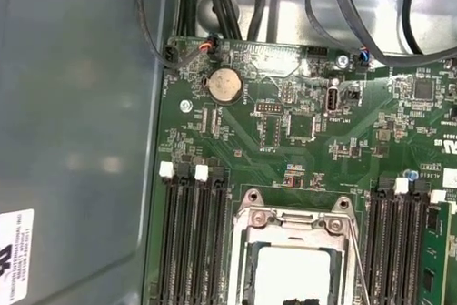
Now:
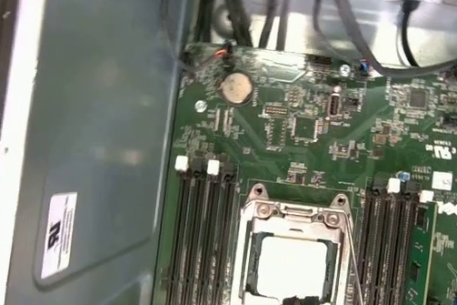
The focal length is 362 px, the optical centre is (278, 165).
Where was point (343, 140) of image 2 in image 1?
[344, 138]
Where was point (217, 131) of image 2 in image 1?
[205, 133]
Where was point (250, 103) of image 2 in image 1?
[240, 101]
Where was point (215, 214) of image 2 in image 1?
[206, 224]
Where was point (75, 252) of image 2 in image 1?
[37, 278]
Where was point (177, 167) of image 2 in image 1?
[162, 173]
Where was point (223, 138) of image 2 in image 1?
[211, 141]
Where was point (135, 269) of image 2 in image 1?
[119, 288]
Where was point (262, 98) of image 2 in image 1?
[253, 95]
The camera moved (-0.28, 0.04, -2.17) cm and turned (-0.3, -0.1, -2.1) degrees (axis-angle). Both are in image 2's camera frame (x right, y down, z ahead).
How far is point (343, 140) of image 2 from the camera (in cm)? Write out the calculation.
Same point in image 1: (344, 138)
Lens distortion: small
Without the rotation = (344, 138) rotated by (0.3, 0.1, 2.1) degrees = (346, 139)
Shift in x = 346 - 343 = 3 px, too small to triangulate
Depth ≈ 24.4 cm
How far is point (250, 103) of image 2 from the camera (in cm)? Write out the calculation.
Same point in image 1: (240, 101)
Lens distortion: small
Without the rotation = (240, 101) rotated by (0.3, 0.1, 2.1) degrees = (243, 98)
Shift in x = 243 - 250 = -7 px, too small to triangulate
Depth ≈ 24.5 cm
